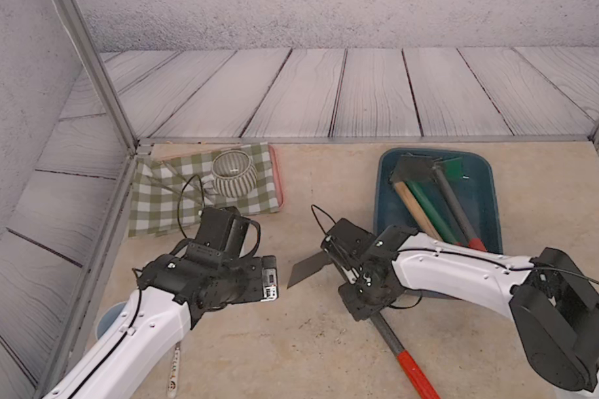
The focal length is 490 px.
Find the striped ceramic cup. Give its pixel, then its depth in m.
(234, 175), 1.062 m
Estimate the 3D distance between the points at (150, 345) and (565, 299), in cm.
45.5
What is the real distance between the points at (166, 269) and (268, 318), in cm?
40.0
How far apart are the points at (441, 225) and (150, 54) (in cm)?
72.7
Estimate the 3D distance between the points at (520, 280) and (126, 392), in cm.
41.3
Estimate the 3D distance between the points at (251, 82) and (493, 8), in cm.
55.1
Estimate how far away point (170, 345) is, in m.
0.536
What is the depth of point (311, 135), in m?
1.269
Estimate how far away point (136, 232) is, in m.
1.040
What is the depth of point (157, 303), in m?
0.534
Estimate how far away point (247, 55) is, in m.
1.087
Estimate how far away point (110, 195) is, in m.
1.189
